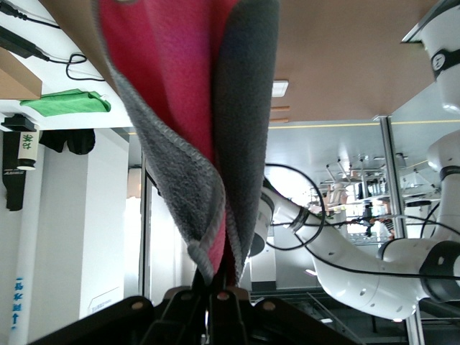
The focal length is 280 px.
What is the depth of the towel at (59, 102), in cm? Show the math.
Actual size ≈ 30.2 cm
Opposite edges: (26, 105), (102, 99)
Size in the image = √((102 − 26)² + (105 − 99)²) = 76 px
Depth = focal length × actual size ÷ size in the image = 280 × 30.2 ÷ 76 = 111.3 cm
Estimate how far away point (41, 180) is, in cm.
233.7
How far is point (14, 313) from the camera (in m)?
2.048
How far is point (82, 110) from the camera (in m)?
1.115
